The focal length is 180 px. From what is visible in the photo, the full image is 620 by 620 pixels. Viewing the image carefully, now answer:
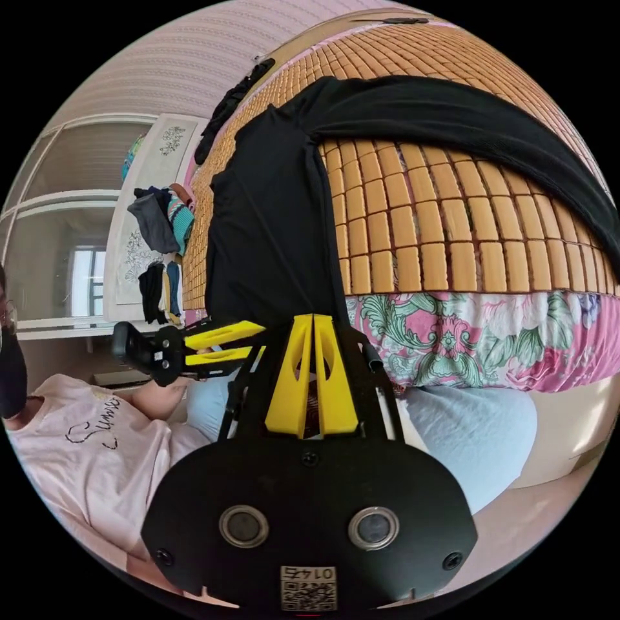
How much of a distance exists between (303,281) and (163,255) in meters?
0.908

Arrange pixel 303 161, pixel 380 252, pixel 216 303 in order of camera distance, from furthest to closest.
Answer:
1. pixel 216 303
2. pixel 303 161
3. pixel 380 252

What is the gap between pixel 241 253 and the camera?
0.281 metres

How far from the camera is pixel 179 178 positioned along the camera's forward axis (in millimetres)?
822

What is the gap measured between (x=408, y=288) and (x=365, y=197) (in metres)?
0.094

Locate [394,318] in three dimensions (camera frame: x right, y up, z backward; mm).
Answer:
(69, -2, -139)

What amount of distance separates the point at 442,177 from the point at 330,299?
14.9cm

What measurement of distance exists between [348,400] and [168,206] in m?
0.887

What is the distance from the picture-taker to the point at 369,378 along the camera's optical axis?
7.4 cm

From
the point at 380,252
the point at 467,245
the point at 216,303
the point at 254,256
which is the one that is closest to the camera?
the point at 467,245

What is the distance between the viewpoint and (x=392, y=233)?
0.131 meters

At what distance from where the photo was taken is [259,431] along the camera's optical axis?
54 millimetres

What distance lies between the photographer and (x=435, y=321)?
120 millimetres

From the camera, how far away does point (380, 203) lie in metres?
0.134

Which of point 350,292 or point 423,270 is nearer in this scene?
point 423,270

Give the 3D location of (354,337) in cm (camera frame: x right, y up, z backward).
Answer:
(2.4, -1.2, -9.7)

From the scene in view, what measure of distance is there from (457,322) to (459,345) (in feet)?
0.062

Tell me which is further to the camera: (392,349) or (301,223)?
(301,223)

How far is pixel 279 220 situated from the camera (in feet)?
0.708

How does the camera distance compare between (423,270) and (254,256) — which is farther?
(254,256)

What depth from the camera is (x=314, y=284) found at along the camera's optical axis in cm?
18.4

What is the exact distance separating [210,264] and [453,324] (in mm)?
448

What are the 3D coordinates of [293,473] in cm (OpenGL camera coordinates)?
(-0.5, -4.4, -3.9)
